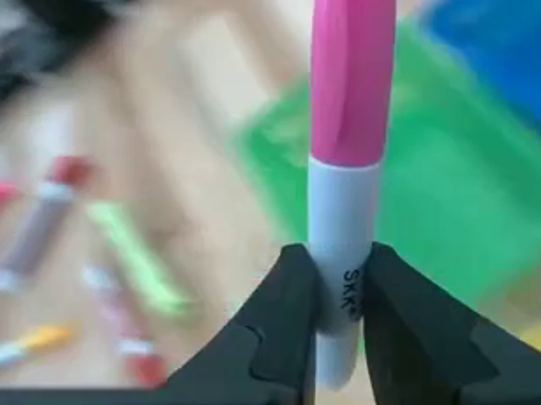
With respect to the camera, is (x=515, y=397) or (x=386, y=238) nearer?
(x=515, y=397)

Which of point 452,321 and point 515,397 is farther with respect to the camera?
point 452,321

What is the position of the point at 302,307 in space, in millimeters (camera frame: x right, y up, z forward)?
(4, -14, 80)

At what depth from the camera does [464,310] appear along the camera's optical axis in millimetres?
78

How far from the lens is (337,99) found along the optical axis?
0.268 ft

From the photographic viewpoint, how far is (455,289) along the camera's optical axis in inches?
11.04

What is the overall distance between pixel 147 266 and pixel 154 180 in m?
0.08

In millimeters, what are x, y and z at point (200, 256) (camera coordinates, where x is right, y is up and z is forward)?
(-45, -34, 374)

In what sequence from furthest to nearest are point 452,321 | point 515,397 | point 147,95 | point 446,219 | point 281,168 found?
1. point 147,95
2. point 281,168
3. point 446,219
4. point 452,321
5. point 515,397

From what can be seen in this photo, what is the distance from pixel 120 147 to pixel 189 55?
95mm

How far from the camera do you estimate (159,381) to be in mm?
343

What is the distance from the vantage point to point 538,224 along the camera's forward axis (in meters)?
0.27

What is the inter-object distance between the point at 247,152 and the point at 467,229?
123 mm

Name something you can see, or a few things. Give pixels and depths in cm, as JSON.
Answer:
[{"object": "pink-capped marker", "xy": [349, 111], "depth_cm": 8.2}]

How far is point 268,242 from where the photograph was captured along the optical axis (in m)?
0.35

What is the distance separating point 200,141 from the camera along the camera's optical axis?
0.42 m

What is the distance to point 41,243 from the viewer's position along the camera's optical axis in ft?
1.51

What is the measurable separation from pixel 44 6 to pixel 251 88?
0.26 meters
